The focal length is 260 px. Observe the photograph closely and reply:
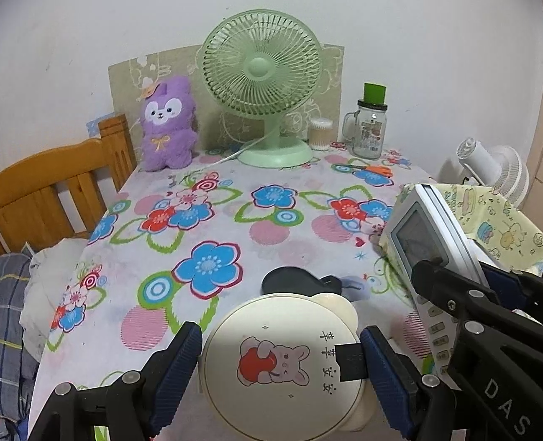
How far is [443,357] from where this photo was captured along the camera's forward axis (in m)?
0.104

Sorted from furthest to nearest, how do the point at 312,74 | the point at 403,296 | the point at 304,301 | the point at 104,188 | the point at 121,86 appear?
the point at 104,188 → the point at 121,86 → the point at 312,74 → the point at 403,296 → the point at 304,301

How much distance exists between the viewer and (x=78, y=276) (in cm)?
27.8

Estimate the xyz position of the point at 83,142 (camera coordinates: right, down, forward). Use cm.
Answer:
(-49.0, -22.5, 52.5)

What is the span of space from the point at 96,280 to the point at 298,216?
29.8 centimetres

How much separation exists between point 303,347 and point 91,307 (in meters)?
0.272

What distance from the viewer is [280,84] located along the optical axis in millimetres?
400

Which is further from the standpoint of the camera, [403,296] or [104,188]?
[104,188]

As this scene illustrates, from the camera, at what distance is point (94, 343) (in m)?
0.200

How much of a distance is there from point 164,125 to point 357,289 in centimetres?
49.9

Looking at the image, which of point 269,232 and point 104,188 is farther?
point 104,188

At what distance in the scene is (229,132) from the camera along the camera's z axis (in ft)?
2.096

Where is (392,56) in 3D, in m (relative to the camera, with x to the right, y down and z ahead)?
(0.330, -0.480, 0.563)

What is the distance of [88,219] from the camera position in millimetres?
648

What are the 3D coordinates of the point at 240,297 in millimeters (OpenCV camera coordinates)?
(-32, 79, 254)

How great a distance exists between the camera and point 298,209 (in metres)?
0.392

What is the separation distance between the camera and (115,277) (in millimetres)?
279

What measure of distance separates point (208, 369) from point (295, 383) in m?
0.038

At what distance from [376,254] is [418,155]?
63.9cm

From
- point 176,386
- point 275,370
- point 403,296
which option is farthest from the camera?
point 403,296

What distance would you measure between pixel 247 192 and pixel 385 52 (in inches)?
22.42

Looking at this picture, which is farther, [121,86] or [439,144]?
[439,144]

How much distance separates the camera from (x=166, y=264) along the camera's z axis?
297mm
